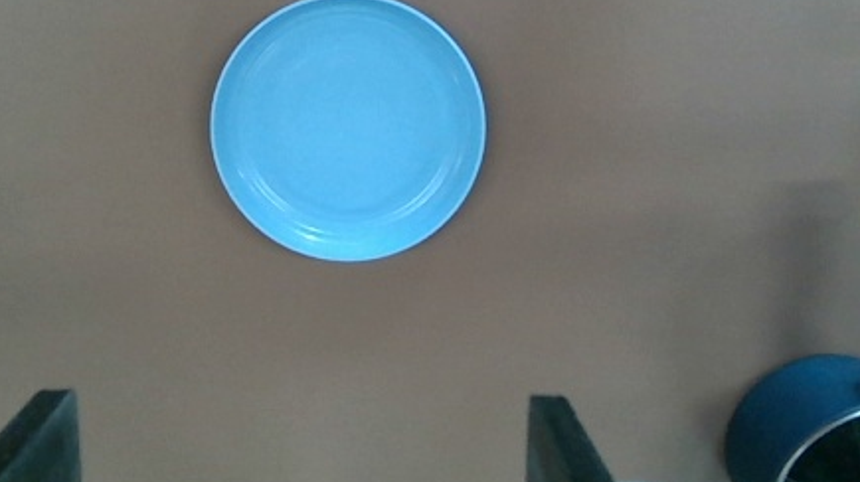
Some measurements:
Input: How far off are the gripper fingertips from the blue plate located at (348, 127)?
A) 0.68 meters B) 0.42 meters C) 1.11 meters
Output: B) 0.42 meters
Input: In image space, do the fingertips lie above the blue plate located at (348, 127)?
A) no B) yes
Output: A) no
